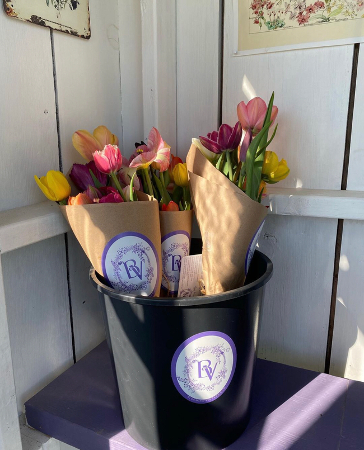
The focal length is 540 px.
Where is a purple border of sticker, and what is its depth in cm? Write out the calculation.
Pixel: (184, 346)
Endpoints: (183, 397), (221, 332)
Apparent size = √((221 − 183)² + (397 − 332)²) = 75 px
Physical size ≈ 11.5 cm
Distance from the camera = focal length × physical size / apparent size = 540 × 11.5 / 75 = 82.8 cm
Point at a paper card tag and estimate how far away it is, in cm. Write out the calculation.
Pixel: (190, 276)
Endpoints: (187, 296), (194, 255)
Apparent size = √((194 − 187)² + (296 − 255)²) = 42 px
Physical size ≈ 7.1 cm
Distance from the camera = focal length × physical size / apparent size = 540 × 7.1 / 42 = 91.3 cm
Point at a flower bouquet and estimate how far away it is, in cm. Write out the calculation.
Pixel: (232, 192)
Endpoints: (217, 292), (252, 99)
Apparent size = √((252 − 217)² + (292 − 99)²) = 196 px
Physical size ≈ 31.9 cm
Distance from the camera = focal length × physical size / apparent size = 540 × 31.9 / 196 = 87.9 cm
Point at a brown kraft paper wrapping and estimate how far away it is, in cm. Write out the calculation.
Pixel: (222, 224)
Endpoints: (194, 146), (236, 288)
Apparent size = √((236 − 194)² + (288 − 146)²) = 148 px
Physical size ≈ 23.6 cm
Distance from the camera = focal length × physical size / apparent size = 540 × 23.6 / 148 = 86.1 cm
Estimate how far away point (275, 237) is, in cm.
111.8
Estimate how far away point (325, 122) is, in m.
1.044
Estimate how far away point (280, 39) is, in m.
1.043
